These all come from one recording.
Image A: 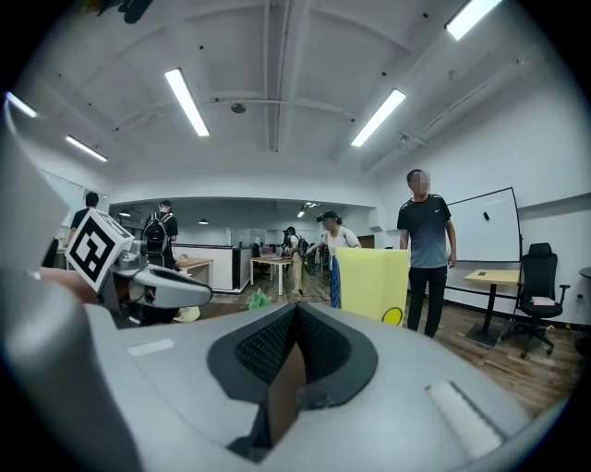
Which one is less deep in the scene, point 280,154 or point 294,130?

Point 294,130.

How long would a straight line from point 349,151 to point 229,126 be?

9.0 feet.

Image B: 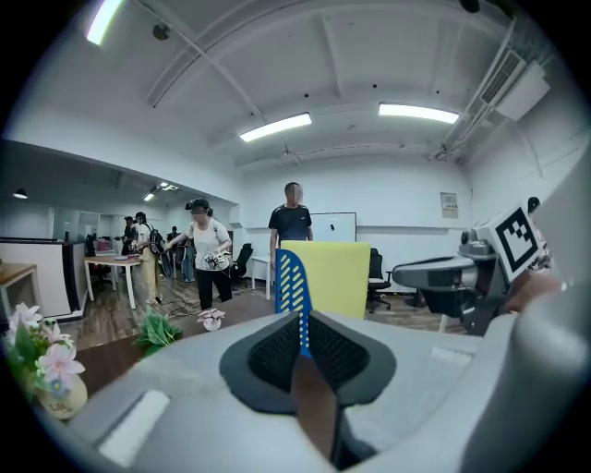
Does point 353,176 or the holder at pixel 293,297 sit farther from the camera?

Point 353,176.

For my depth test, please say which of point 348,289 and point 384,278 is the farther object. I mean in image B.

Point 384,278.

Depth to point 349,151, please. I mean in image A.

9.5 feet.

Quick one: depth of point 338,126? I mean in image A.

7.5 feet.

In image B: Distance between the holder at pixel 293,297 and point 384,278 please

9.2 feet.

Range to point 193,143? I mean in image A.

8.7 feet.

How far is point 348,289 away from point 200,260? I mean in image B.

5.6 feet.

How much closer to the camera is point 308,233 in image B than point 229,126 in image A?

1.8 feet.

